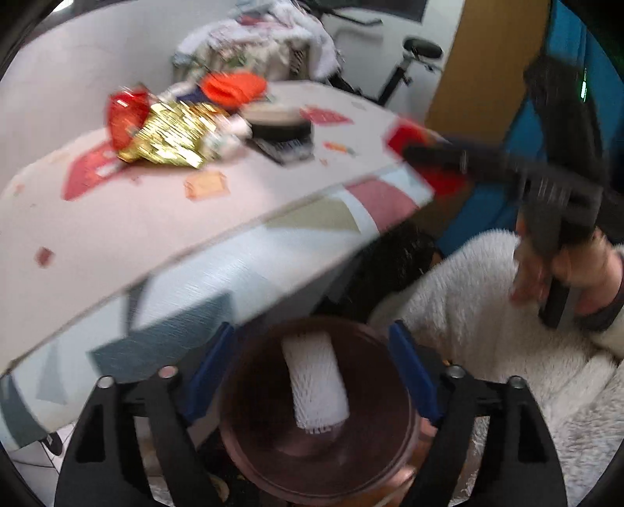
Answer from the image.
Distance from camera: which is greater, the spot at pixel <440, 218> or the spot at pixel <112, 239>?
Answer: the spot at pixel <440, 218>
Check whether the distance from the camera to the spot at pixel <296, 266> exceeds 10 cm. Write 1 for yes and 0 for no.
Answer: 1
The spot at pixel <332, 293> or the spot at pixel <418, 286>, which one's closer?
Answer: the spot at pixel <418, 286>
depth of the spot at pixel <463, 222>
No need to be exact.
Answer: approximately 86 cm
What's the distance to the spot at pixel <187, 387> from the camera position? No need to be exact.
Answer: approximately 7 cm
